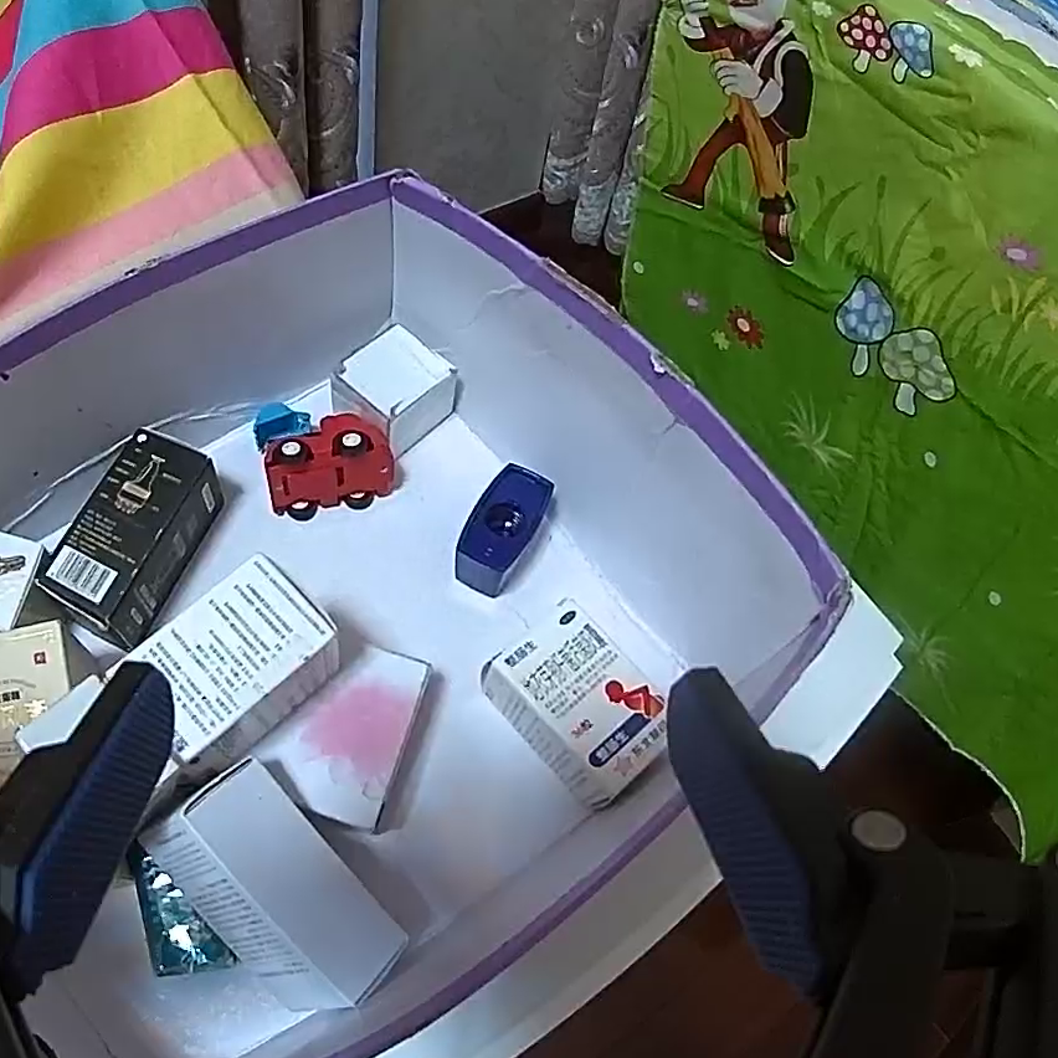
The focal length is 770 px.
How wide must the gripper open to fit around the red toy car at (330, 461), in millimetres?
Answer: Something like 38 mm.
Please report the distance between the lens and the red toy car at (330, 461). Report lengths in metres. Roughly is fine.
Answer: That's 0.32 m.
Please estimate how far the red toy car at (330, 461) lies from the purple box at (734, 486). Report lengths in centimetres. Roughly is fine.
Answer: 16 cm
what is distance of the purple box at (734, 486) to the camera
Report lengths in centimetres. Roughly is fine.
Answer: Close to 24 cm.
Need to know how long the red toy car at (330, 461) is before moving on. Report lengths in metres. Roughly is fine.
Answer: 0.05 m or so.
